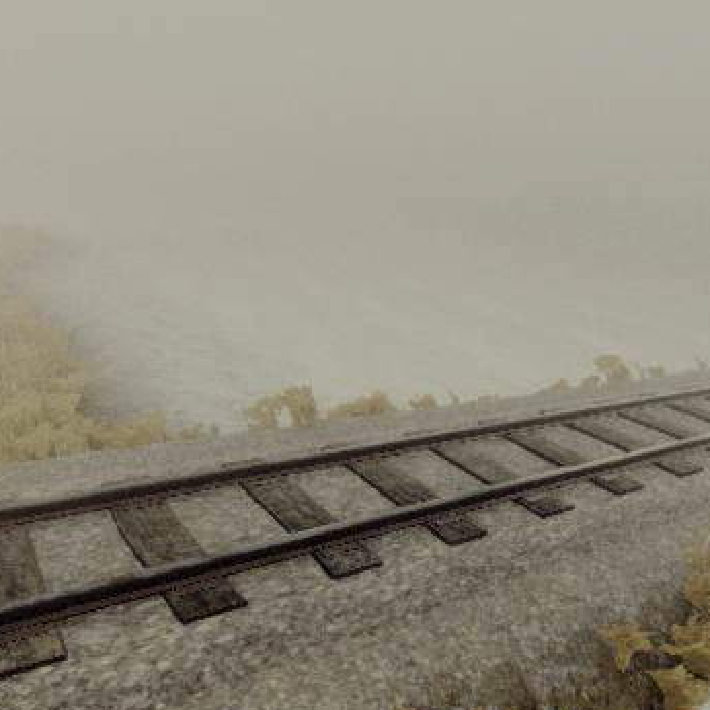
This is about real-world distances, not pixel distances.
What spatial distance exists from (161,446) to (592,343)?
1793 cm

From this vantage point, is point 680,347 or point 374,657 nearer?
point 374,657

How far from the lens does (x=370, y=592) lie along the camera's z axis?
224 inches

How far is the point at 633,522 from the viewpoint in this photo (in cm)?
765

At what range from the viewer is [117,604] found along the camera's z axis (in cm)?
505

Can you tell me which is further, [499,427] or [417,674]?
[499,427]

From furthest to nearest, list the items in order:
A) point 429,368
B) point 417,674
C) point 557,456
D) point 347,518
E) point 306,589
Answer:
1. point 429,368
2. point 557,456
3. point 347,518
4. point 306,589
5. point 417,674

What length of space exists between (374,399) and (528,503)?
4017 millimetres

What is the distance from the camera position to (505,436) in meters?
9.59

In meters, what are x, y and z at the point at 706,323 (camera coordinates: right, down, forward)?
(15.52, -1.28, 29.43)

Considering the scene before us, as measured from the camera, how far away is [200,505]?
6786 mm

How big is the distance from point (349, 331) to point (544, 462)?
11125 millimetres

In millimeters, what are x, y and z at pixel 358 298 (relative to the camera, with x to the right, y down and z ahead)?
(94, -2012, 24838)

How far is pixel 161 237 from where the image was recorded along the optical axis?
34177 millimetres

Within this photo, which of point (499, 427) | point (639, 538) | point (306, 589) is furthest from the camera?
point (499, 427)

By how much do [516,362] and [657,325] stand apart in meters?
12.0

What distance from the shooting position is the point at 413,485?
25.2 feet

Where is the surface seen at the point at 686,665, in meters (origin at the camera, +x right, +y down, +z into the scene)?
(3.12, 2.94, 6.00)

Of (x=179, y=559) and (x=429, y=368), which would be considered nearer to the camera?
(x=179, y=559)

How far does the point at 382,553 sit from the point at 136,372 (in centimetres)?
839
